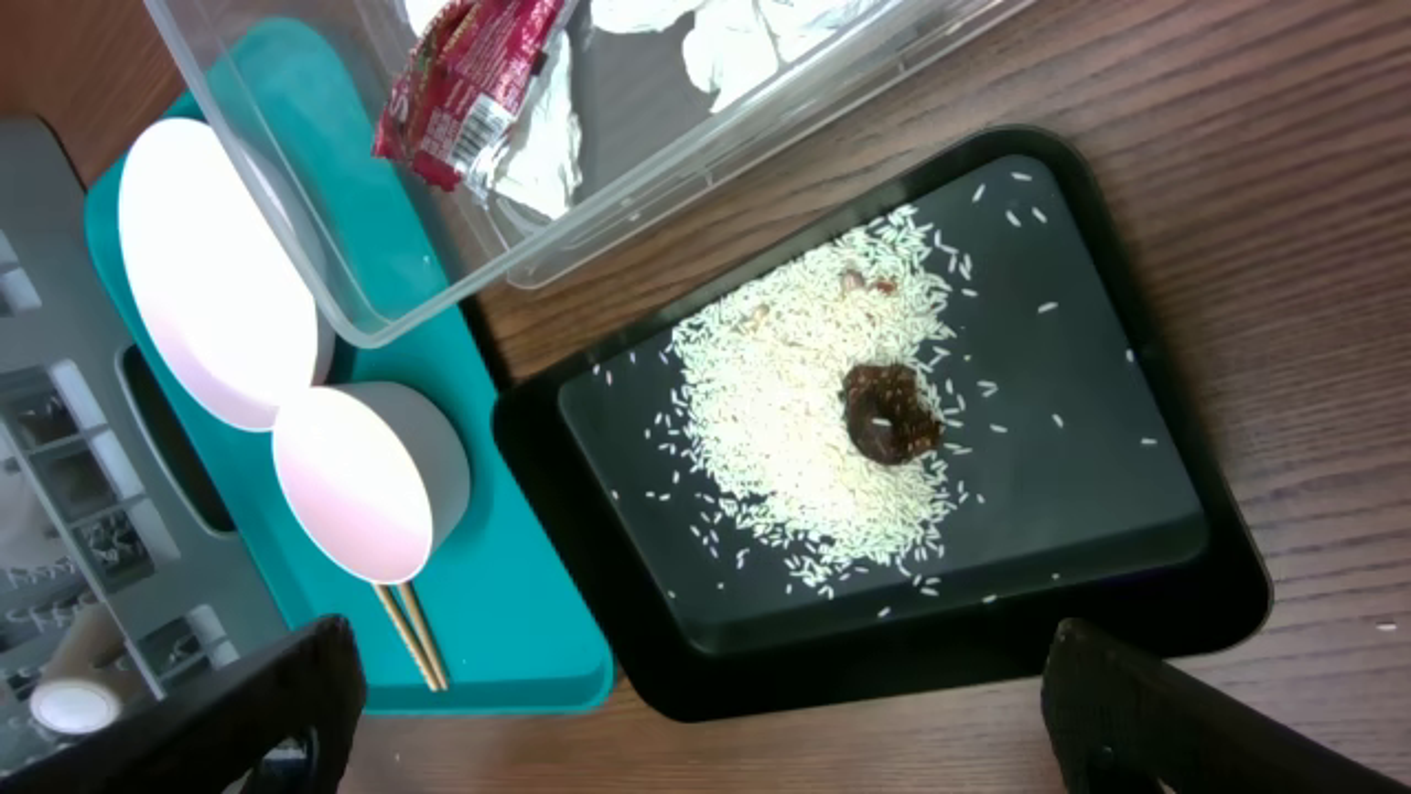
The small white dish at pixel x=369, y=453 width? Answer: 11.6 cm.
